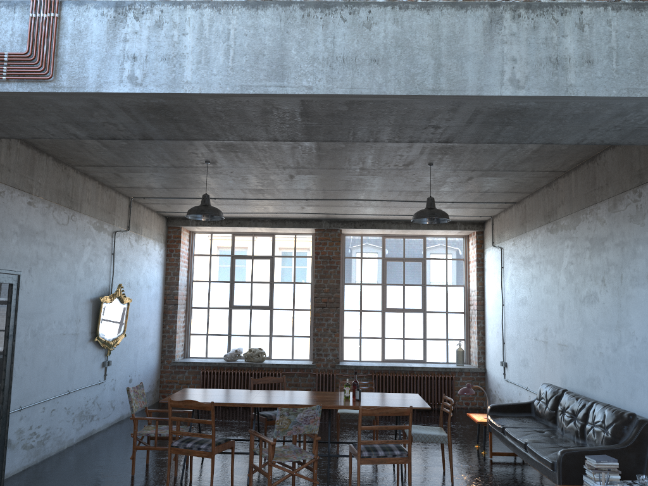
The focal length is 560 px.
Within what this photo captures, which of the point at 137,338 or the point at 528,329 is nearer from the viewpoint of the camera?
the point at 528,329

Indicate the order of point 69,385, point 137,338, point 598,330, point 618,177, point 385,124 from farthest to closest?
point 137,338, point 69,385, point 598,330, point 618,177, point 385,124

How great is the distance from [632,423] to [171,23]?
17.4 ft

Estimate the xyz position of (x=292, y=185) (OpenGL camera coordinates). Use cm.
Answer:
(-50, 90, -876)

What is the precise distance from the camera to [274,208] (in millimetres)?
10844

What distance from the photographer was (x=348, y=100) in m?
3.90

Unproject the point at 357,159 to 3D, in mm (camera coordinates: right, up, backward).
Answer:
(435, 1070, -7213)

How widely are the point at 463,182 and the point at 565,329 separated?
2509 millimetres

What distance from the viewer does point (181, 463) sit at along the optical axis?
7.12m

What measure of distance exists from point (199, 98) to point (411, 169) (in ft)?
14.0

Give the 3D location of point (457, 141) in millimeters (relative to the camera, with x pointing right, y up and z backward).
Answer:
(1137, 867, -4791)

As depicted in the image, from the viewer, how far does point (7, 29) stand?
12.8 ft

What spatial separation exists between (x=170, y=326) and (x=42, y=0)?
8.76 m

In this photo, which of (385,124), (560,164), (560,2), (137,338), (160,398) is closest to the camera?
(560,2)

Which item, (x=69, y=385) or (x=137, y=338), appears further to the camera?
(x=137, y=338)

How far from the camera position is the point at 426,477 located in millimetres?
6725

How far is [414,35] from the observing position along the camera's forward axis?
3826 millimetres

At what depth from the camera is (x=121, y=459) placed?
285 inches

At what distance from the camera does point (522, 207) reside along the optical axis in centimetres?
946

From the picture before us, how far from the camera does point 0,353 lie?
5290 millimetres

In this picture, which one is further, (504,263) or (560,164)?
(504,263)

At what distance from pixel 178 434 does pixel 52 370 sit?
2426 mm

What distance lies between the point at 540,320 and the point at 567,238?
1576 millimetres
